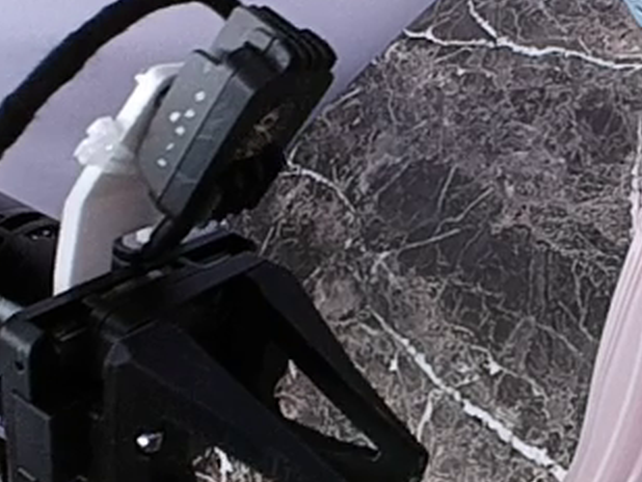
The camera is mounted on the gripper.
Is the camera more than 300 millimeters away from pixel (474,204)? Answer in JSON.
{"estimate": true}
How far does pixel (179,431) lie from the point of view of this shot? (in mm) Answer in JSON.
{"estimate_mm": 176}
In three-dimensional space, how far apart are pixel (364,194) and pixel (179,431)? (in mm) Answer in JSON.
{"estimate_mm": 375}
